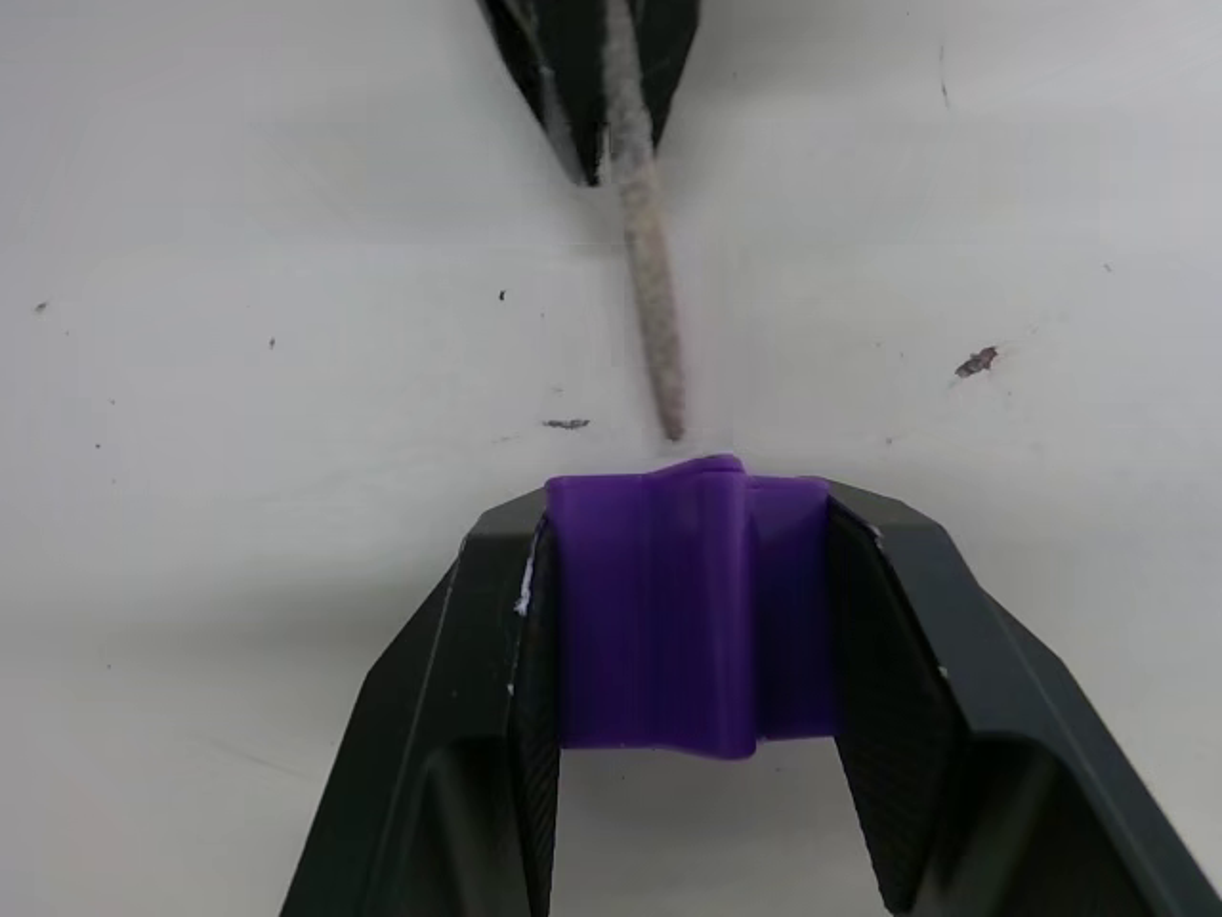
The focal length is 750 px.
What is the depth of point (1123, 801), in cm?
5.5
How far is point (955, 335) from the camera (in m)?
0.110
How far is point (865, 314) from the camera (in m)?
0.109
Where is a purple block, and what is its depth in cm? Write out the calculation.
Pixel: (694, 602)
Edges: (686, 464), (696, 752)
Size in the image = √((696 - 686)² + (752 - 464)²) = 288 px
True size ≈ 2.9 cm
Distance = focal length × true size / size in the image = 750 × 2.9 / 288 = 7.6 cm
